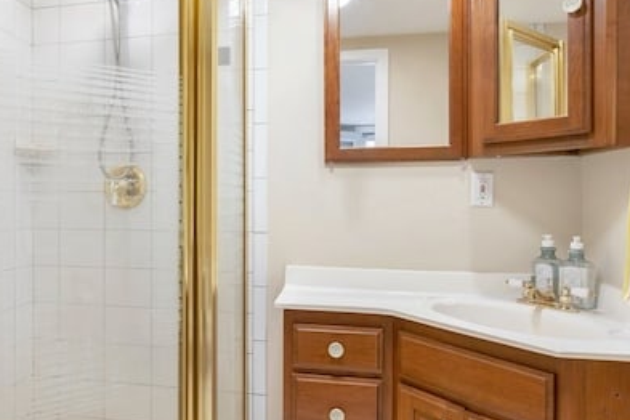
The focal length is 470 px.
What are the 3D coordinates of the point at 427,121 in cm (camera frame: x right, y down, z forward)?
(39, -32, 177)

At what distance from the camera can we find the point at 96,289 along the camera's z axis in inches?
52.5

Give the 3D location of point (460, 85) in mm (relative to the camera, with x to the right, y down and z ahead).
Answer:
(494, -433, 1737)

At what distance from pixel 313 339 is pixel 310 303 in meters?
0.11

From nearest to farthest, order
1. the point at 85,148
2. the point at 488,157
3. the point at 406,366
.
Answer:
the point at 85,148 < the point at 406,366 < the point at 488,157

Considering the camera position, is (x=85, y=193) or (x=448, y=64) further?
(x=448, y=64)

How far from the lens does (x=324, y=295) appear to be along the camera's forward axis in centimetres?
167

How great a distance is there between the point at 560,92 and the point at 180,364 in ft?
4.55

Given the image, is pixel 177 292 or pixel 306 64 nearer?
pixel 177 292

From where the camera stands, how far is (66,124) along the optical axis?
1.20m

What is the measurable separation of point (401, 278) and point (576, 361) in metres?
0.70

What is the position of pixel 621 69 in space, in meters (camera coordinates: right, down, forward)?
(0.78, -0.36, 1.35)

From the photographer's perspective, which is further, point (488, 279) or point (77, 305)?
point (488, 279)

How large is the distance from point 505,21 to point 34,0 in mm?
1433

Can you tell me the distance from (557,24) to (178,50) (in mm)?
1114

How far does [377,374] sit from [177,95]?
1060 millimetres

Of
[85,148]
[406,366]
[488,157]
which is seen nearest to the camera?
[85,148]

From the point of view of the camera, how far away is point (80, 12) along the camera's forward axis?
1.30 metres

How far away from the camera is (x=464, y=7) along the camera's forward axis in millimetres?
1728

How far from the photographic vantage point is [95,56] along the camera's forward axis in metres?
1.27

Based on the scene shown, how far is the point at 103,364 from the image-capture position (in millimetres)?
1328

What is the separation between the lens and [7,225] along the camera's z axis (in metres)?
1.07

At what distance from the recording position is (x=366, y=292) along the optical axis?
1.75 m
